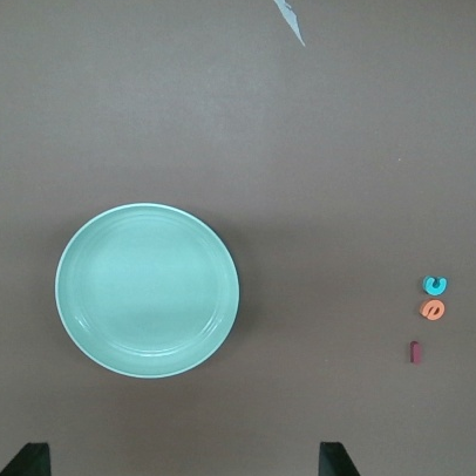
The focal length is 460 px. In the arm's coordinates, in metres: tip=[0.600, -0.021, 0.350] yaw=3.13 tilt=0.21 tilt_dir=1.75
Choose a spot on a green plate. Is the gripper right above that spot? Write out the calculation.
Green plate: pixel (147, 286)
Spot straight below the gripper: (191, 244)
Error right in the picture ≈ -0.051 m
Error up in the picture ≈ -0.048 m
Picture right, in the arm's axes = (cos(yaw), sin(yaw)) = (cos(3.13), sin(3.13)) = (-1.000, 0.012)
Picture up, in the arm's axes = (-sin(yaw), cos(yaw)) = (-0.012, -1.000)
Move = error right × picture right + error up × picture up = -0.051 × (-1.000, 0.012) + (-0.048) × (-0.012, -1.000) = (0.052, 0.047) m
Target = tip + move = (0.600, -0.021) + (0.052, 0.047) = (0.652, 0.026) m
Length of the move = √(0.052² + 0.047²) = 0.070 m
Lined up (within 0.02 m)? 0.070 ≥ 0.02, so no
